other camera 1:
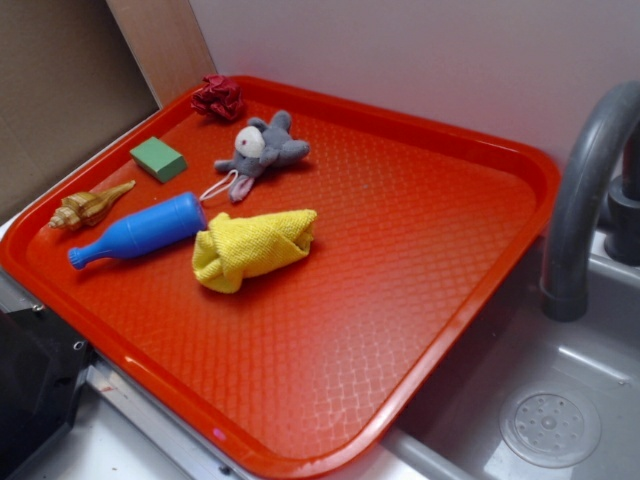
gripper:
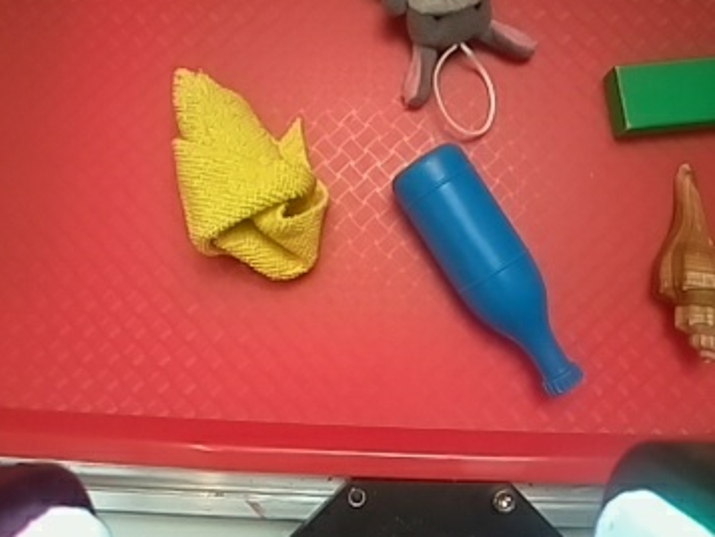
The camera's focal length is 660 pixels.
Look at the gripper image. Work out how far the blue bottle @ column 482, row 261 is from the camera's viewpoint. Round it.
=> 26 cm
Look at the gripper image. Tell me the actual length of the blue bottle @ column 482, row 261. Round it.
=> 11 cm
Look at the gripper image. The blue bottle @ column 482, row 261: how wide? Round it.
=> 3 cm
